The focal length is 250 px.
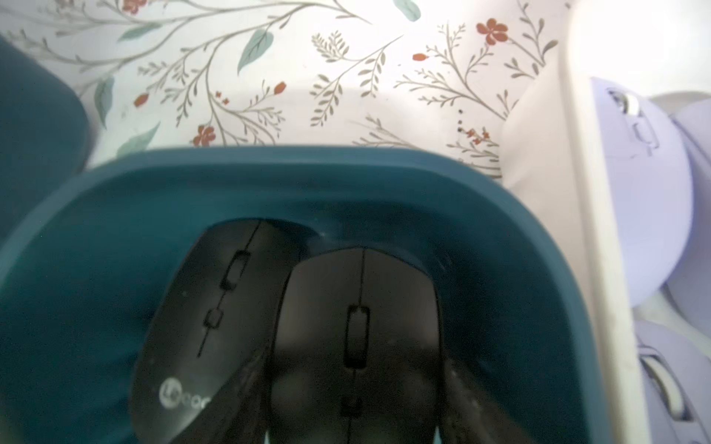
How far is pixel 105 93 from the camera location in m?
0.163

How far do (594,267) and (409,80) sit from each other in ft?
0.424

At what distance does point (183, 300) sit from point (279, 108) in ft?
0.361

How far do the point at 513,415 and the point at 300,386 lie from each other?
0.070 meters

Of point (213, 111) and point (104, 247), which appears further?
point (213, 111)

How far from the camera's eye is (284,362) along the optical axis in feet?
0.251

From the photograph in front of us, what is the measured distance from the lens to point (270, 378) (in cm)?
7.6

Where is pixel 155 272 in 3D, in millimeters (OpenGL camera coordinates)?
(-92, -24, -116)

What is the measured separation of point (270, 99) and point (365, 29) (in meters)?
0.077

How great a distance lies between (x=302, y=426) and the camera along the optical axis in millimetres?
72

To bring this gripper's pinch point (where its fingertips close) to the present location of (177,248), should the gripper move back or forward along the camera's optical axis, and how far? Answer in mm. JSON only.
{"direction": "forward", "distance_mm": 25}

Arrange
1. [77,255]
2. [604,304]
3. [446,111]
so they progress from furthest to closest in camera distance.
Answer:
[446,111], [77,255], [604,304]

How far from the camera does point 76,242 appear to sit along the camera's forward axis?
87 millimetres

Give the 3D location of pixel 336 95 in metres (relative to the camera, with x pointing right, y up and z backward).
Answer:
(-0.010, 0.071, -0.154)

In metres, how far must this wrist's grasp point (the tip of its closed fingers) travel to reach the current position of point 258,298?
0.048

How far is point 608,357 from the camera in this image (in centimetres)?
6.1

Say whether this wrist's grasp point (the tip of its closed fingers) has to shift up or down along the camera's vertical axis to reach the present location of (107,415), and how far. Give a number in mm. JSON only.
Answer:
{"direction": "down", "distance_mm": 21}

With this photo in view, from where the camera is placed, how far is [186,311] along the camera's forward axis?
0.107 m

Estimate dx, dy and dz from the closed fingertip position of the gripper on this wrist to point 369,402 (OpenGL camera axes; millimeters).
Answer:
(4, 0, 22)

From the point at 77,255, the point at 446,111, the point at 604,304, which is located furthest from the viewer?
the point at 446,111

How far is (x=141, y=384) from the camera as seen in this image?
97 mm

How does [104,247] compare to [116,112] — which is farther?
[116,112]

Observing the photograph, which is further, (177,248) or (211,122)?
(211,122)

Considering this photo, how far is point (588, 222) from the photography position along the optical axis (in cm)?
6.7

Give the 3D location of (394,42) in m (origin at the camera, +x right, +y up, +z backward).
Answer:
(0.027, 0.105, -0.160)

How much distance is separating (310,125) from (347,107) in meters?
0.025

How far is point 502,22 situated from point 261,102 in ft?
0.522
